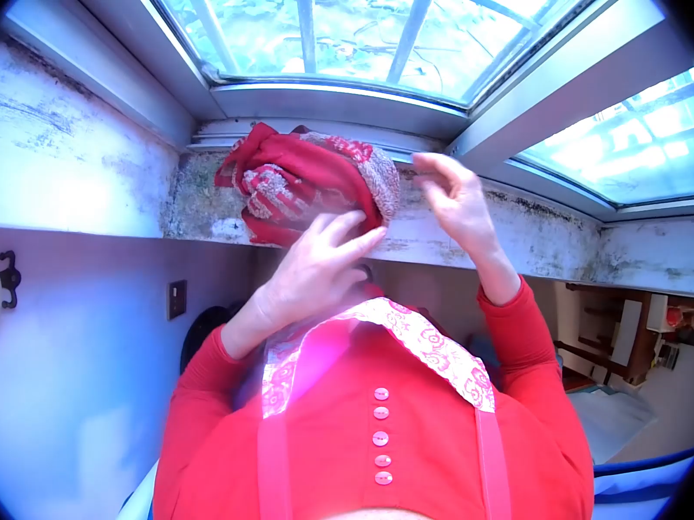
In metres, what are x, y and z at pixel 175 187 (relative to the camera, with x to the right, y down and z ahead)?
(-0.260, -0.112, 0.335)

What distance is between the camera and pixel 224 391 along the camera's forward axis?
0.269 metres

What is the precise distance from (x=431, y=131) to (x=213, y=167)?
325mm

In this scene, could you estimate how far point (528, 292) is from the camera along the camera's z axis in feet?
0.875

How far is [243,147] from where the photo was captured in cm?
29.9

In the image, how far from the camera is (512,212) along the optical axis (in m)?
0.385

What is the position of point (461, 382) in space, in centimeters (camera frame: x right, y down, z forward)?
(10.2, 10.7, 20.2)

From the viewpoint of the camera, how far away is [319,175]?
0.958 feet

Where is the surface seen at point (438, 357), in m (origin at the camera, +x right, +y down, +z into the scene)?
(0.088, 0.092, 0.233)

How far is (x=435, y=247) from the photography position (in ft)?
1.245

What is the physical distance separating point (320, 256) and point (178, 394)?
0.866ft

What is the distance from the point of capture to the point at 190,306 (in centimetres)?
61.1

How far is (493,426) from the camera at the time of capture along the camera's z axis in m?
0.167

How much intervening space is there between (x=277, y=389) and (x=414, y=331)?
0.482ft

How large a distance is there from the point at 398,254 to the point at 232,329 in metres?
0.241

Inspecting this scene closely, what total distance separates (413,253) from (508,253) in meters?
0.177

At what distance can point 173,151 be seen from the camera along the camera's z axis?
0.310 meters

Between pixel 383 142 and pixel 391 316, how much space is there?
0.791 ft
